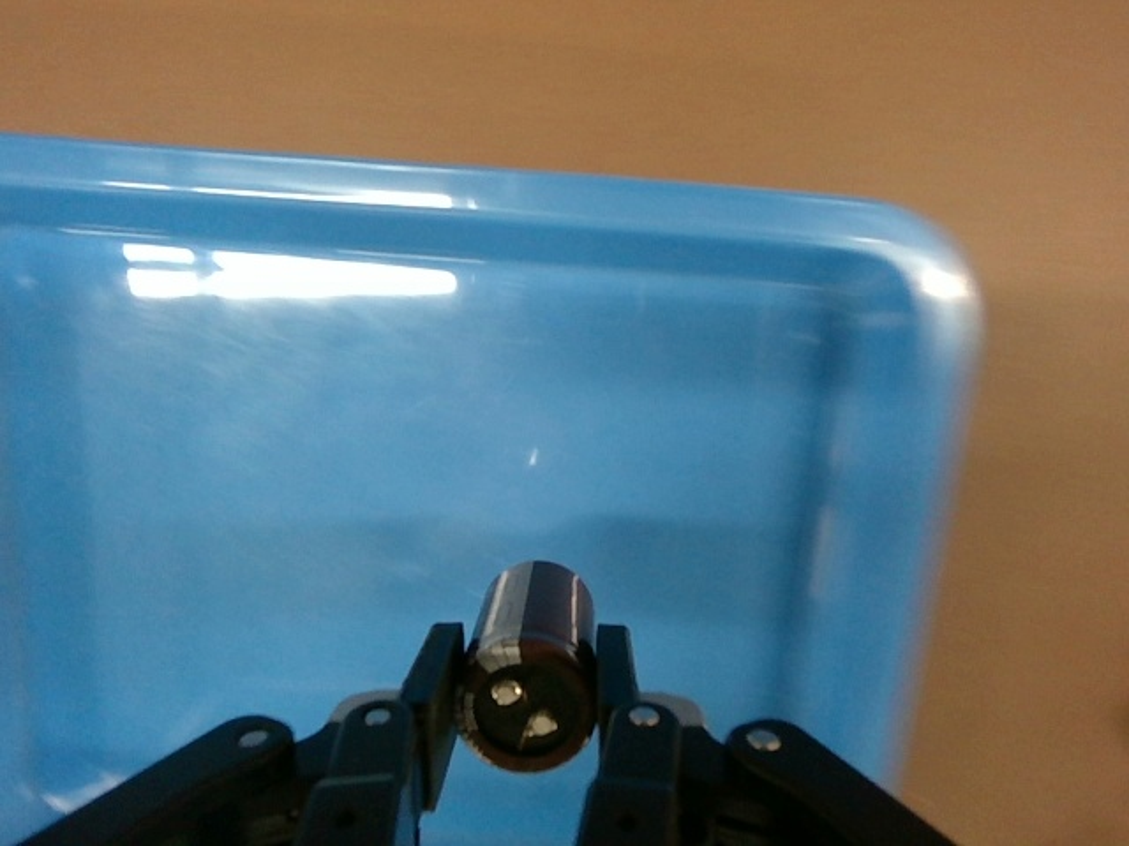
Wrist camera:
Input: How wide should I open the fingers to get around the capacitor?
Output: ~0.027m
Input: How much distance separates the camera from the capacitor?
Output: ~0.134m
Input: Longest visible extent of the capacitor?
Output: ~0.048m
